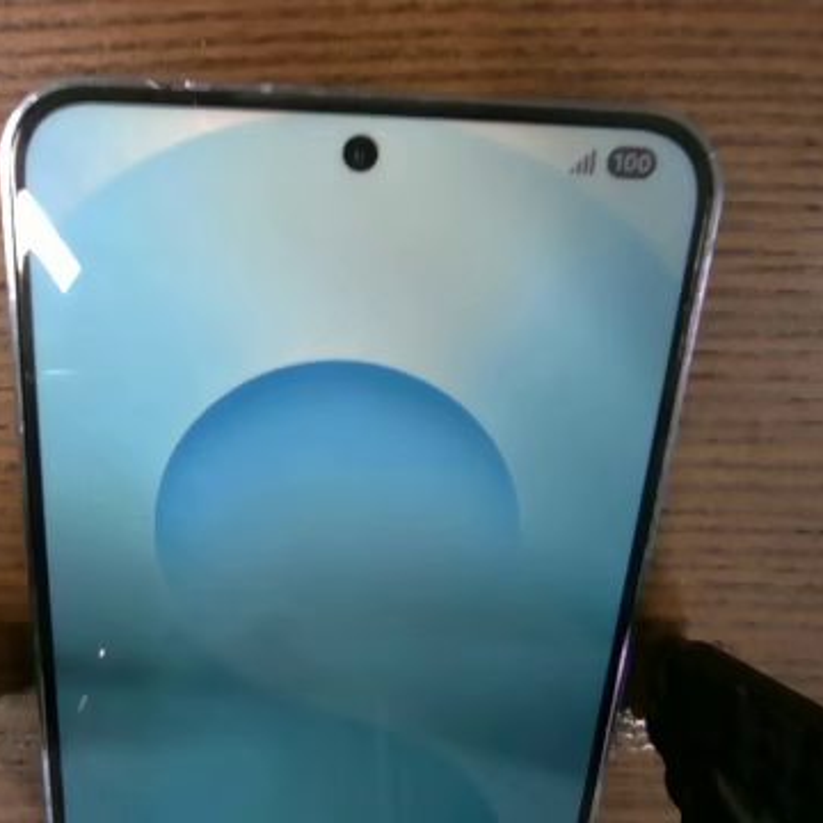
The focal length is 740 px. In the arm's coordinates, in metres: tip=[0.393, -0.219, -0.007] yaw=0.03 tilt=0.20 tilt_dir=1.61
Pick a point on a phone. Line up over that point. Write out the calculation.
Phone: at (325, 766)
Where the gripper would land: (308, 676)
Offset right in the picture ≈ 0.003 m
Offset up in the picture ≈ -0.009 m
Picture right, in the arm's axes = (cos(yaw), sin(yaw)) = (cos(0.03), sin(0.03)) = (1.000, 0.030)
Picture up, in the arm's axes = (-sin(yaw), cos(yaw)) = (-0.030, 1.000)
Move = offset right · picture right + offset up · picture up = 0.003 · (1.000, 0.030) + (-0.009) · (-0.030, 1.000) = (0.003, -0.009) m
New position = tip + move = (0.393, -0.219) + (0.003, -0.009) = (0.396, -0.228) m
Distance to move = √(0.003² + (-0.009)²) = 0.009 m
Lined up to begin with (within 0.02 m)? 0.009 < 0.02, so yes
